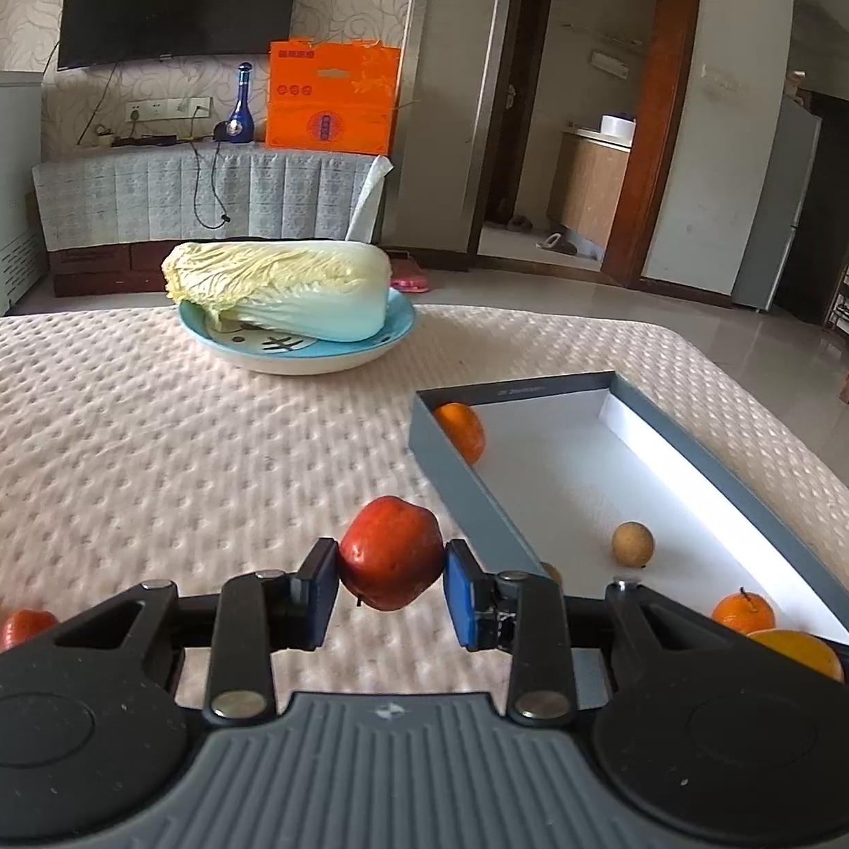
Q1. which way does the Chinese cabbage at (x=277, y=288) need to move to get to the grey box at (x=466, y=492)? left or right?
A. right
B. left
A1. A

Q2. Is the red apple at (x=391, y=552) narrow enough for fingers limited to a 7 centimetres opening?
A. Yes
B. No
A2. A

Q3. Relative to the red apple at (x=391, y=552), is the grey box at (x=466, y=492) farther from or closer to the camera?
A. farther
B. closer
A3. A

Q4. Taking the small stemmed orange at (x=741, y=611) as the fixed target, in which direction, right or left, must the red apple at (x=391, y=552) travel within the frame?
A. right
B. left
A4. A

